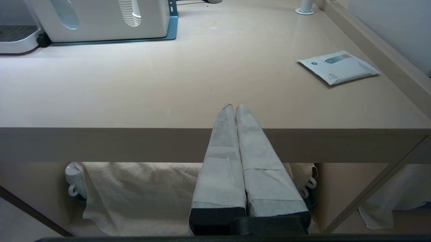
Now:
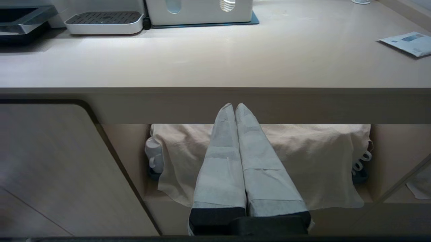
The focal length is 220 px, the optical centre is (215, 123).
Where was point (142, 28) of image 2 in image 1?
[38, 46]
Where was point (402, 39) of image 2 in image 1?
[326, 60]
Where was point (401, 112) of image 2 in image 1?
[308, 152]
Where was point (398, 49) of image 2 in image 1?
[314, 74]
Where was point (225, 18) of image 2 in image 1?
[135, 34]
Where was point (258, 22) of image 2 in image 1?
[175, 37]
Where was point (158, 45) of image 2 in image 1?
[43, 67]
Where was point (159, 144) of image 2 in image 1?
[80, 171]
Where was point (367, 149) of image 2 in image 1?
[312, 175]
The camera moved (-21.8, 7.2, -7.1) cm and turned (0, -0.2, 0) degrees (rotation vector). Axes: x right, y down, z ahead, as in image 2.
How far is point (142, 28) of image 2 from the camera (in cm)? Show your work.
Match in image 1: (38, 46)
Lens distortion: small
Corrected for the turn = (38, 46) rotated by (0, 0.2, 0) degrees = (39, 46)
Shift in x = 39 - 142 = -103 px
Pixels from centre = 39 - 215 = -176 px
Depth = (focal length * move right - pixels from centre * move ahead) / shift = (220 * (-21.8) - (-176) * (-7.1)) / (-103) = (-4796 - 1249.6) / (-103) = -6045.6 / (-103) = 58.7 cm
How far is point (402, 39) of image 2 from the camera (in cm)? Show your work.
Match in image 1: (326, 60)
Lens distortion: small
Corrected for the turn = (326, 60) rotated by (0, 0.2, 0) degrees = (327, 60)
Shift in x = 327 - 402 = -75 px
Pixels from centre = 327 - 215 = 112 px
Depth = (focal length * move right - pixels from centre * move ahead) / shift = (220 * (-21.8) - 112 * (-7.1)) / (-75) = (-4796 - (-795.2)) / (-75) = -4000.8 / (-75) = 53.3 cm
